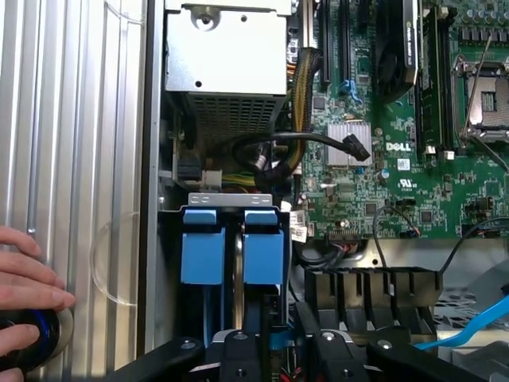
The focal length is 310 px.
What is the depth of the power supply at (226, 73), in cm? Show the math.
True size ≈ 6.2 cm
Edge pixels: (165, 73), (285, 73)
Apparent size = 285 − 165 = 120 px
Distance from the camera = focal length × true size ÷ apparent size = 310 × 6.2 ÷ 120 = 16.0 cm
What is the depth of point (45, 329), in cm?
27.6
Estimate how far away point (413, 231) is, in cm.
30.1
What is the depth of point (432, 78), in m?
0.304
